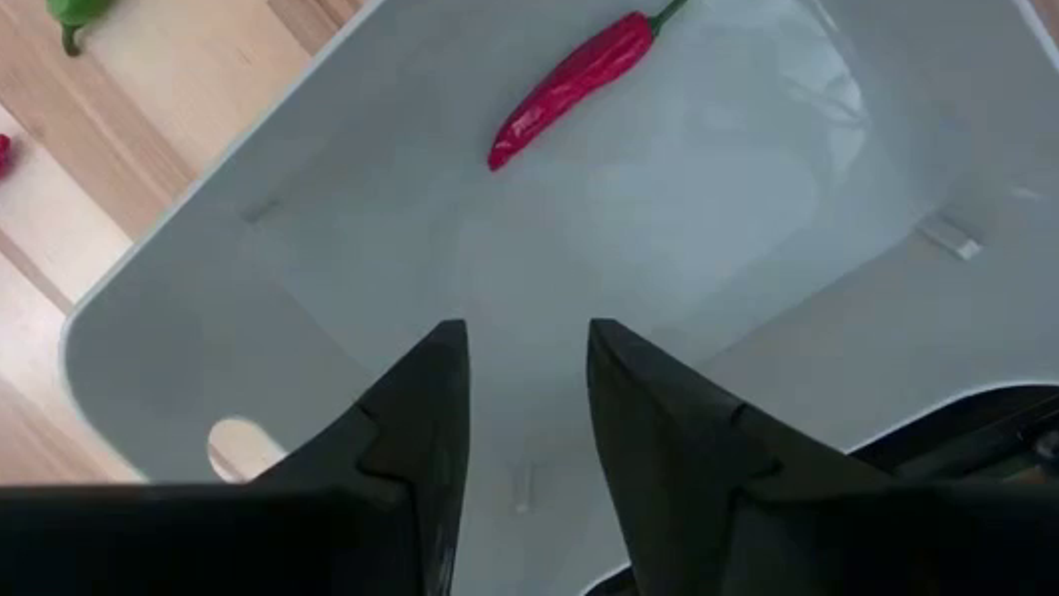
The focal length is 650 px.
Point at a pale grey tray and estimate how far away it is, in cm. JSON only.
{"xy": [780, 257], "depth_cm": 18.3}
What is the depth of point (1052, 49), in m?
0.114
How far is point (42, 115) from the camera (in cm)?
20.1
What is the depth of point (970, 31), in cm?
12.8
